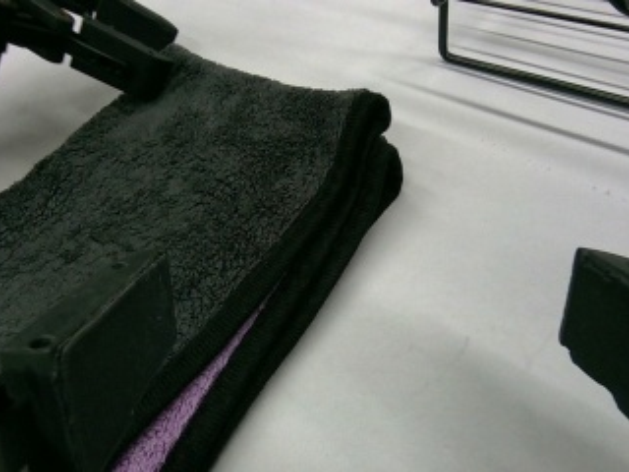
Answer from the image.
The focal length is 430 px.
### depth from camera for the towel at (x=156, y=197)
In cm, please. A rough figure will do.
Somewhere near 17 centimetres.

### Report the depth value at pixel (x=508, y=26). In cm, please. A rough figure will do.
Approximately 22 centimetres.

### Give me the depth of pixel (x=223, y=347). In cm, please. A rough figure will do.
13 centimetres or so.

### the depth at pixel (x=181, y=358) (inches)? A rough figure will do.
Close to 5 inches.

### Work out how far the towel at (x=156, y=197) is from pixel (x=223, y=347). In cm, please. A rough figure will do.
Approximately 7 centimetres.

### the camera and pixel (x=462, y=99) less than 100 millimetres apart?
No.

